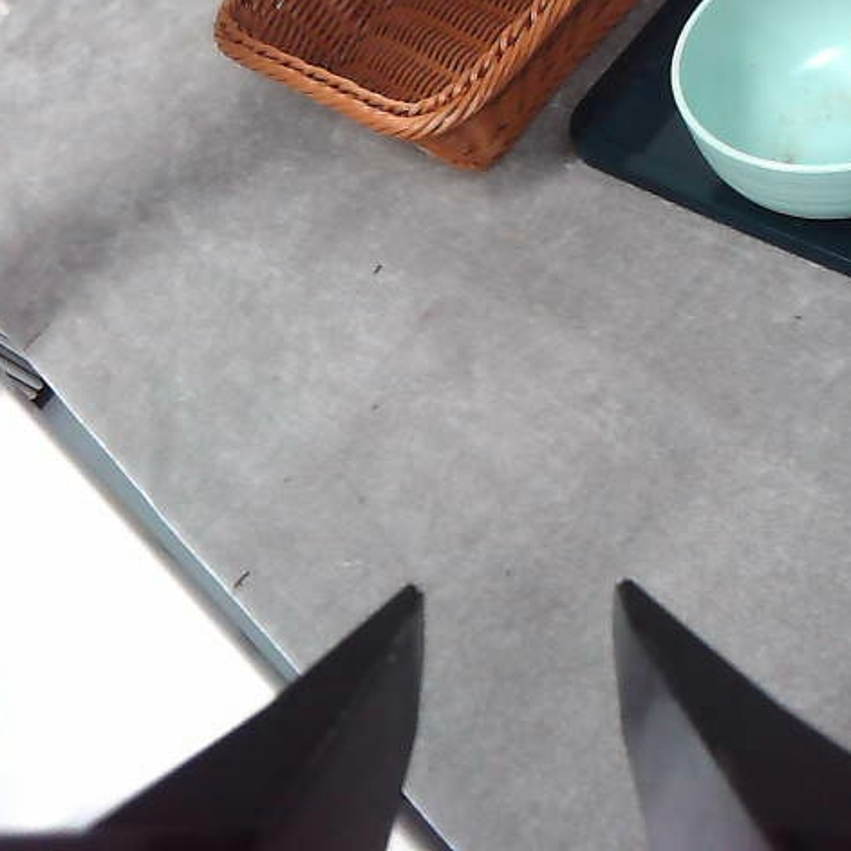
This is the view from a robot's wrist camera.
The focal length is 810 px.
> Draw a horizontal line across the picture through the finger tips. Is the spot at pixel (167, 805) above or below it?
below
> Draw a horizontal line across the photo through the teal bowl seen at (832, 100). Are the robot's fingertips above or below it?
below
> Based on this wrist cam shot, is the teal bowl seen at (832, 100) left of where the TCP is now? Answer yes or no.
no
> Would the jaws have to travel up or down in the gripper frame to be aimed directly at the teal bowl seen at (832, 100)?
up
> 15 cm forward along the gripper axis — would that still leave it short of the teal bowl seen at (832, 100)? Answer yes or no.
yes
